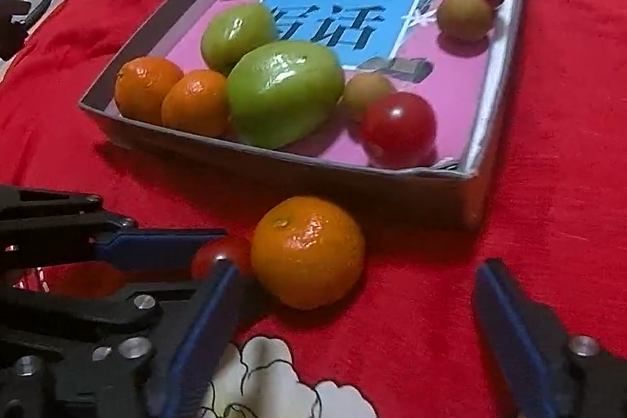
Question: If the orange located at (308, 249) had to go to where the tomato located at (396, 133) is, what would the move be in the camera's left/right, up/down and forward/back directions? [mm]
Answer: Right: 29 mm; up: 38 mm; forward: 13 mm

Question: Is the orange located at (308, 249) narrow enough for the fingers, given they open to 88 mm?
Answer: Yep

